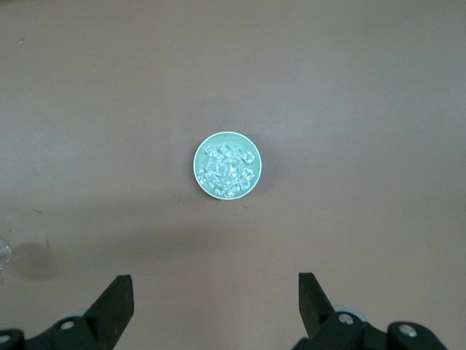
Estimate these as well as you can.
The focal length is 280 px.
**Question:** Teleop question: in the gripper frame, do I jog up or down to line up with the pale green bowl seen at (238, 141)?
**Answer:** up

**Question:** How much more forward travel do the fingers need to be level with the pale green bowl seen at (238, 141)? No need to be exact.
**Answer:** approx. 0.42 metres

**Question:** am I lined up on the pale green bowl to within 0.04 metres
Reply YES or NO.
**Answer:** NO

